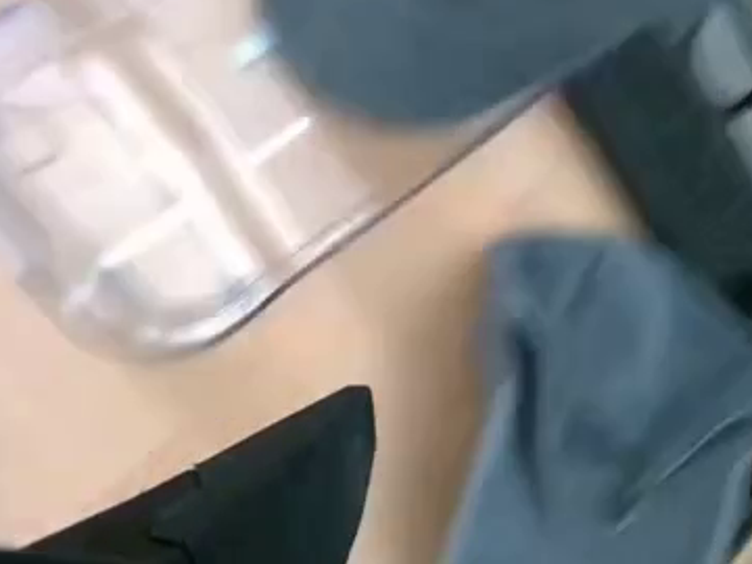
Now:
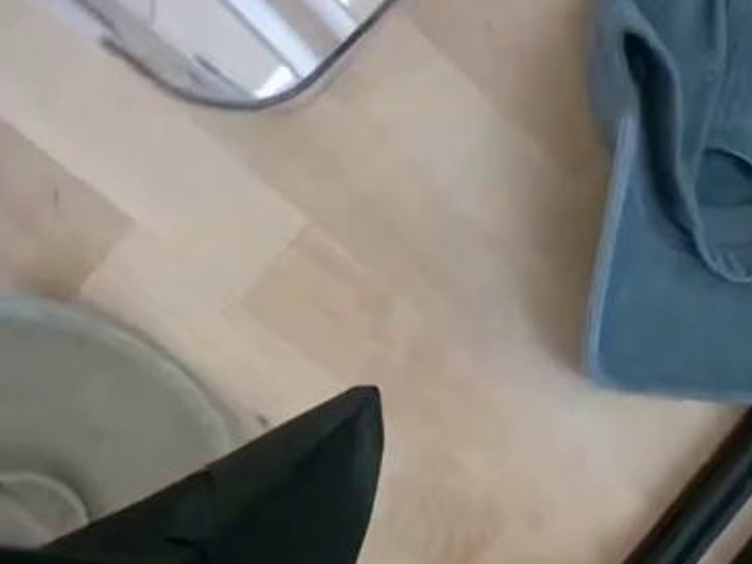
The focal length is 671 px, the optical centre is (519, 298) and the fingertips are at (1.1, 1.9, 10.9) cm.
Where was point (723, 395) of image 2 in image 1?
out of view
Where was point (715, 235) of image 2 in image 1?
[568, 490]
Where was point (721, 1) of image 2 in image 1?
[594, 288]
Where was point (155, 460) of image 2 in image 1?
out of view
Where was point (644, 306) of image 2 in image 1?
[496, 552]
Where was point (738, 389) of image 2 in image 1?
out of view
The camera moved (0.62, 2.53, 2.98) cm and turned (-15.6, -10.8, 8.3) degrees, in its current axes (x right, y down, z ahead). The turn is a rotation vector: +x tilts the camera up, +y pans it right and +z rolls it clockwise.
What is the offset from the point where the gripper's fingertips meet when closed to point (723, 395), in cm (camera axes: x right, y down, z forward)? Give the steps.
Same point in image 1: out of view, so can't triangulate
Depth ≈ 33.2 cm
Right of the camera = (x - centre x) × depth / focal length = (723 - 519) × 33.2 / 671 = 10.1 cm
Down from the camera = (y - centre y) × depth / focal length = (395 - 298) × 33.2 / 671 = 4.8 cm
From the fingertips = (right, down, depth) - fingertips = (10.1, 4.8, 33.2) - (1.1, 1.9, 10.9) = (9.0, 2.9, 22.3) cm
Between the fingers? no
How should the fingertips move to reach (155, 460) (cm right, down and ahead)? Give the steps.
Same point in image 1: out of view, so can't triangulate
Depth ≈ 27.4 cm
Right of the camera ≈ -15.0 cm
Down from the camera ≈ 6.7 cm
From the fingertips = (right, down, depth) - fingertips = (-15.0, 6.7, 27.4) - (1.1, 1.9, 10.9) = (-16.1, 4.8, 16.5) cm
Between the fingers? no
